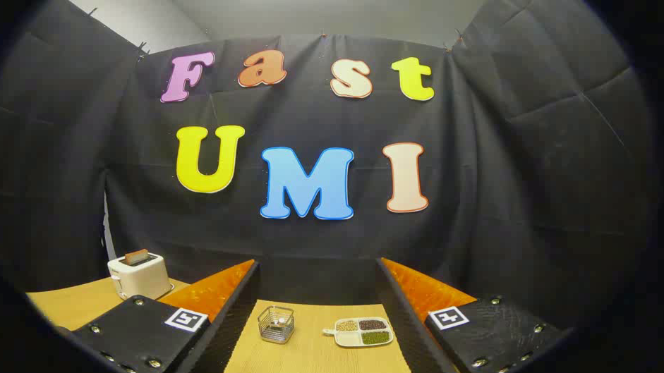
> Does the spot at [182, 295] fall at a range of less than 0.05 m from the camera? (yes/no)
No
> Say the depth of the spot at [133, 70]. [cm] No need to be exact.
83 cm, roughly.
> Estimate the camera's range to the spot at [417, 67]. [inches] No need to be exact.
Approximately 34 in.
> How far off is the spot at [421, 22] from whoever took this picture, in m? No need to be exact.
Somewhere near 1.58 m.
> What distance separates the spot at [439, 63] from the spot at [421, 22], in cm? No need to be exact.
Looks like 142 cm.
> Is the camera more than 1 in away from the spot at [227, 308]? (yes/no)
Yes
